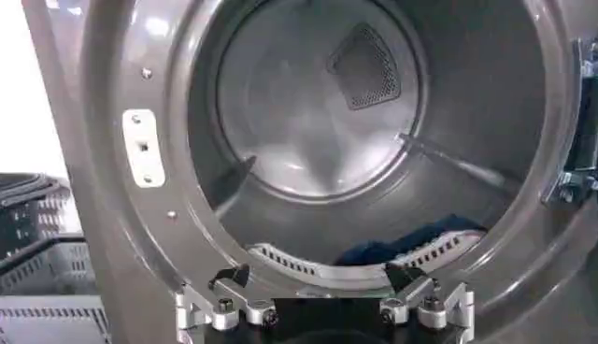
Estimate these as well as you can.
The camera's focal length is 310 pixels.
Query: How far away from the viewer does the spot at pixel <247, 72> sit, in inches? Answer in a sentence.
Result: Looking through the camera, the spot at pixel <247, 72> is about 10.4 inches away.
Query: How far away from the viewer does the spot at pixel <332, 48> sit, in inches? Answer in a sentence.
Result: Looking through the camera, the spot at pixel <332, 48> is about 10.4 inches away.
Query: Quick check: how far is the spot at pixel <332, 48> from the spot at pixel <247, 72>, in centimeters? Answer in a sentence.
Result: The distance of the spot at pixel <332, 48> from the spot at pixel <247, 72> is about 7.6 centimeters.
